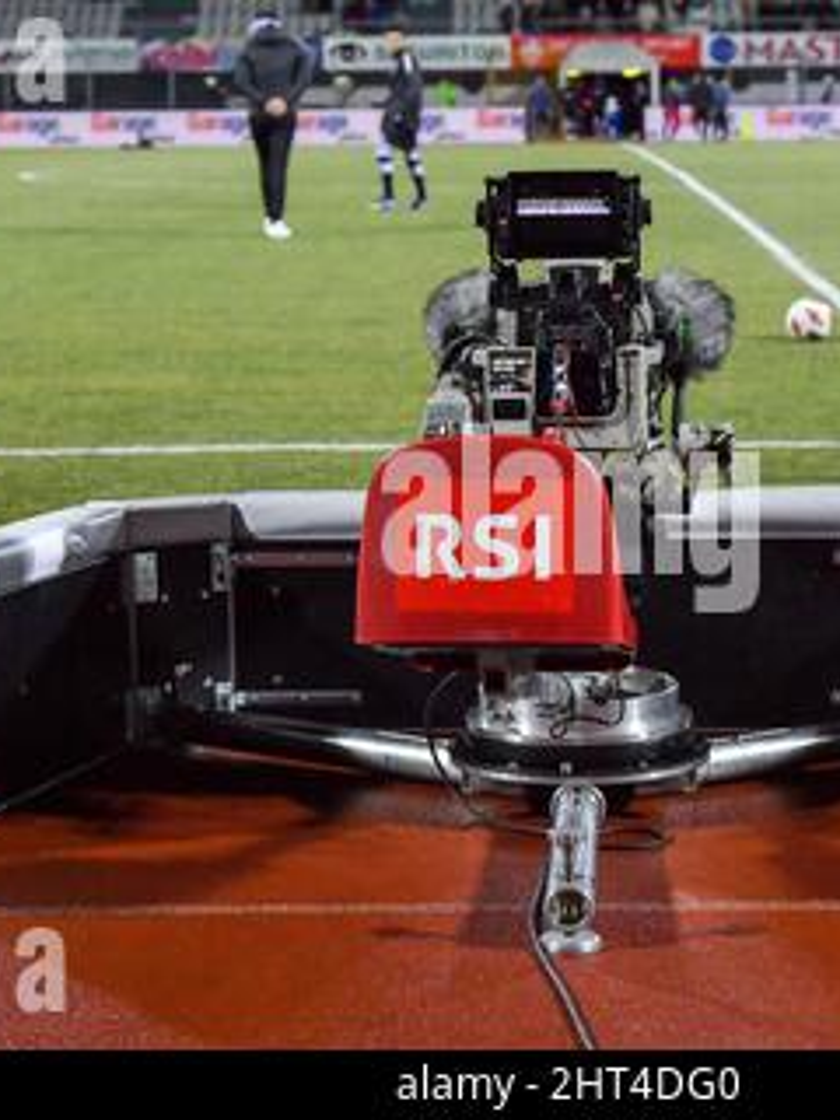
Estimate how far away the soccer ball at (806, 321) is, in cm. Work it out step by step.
Endpoints: (784, 318), (833, 318)
True size ~ 27.2 cm
Apparent size = 833 - 784 = 49 px
Focal length ~ 2630 px
Distance from the camera = focal length * true size / apparent size = 2630 * 27.2 / 49 = 1459.9 cm
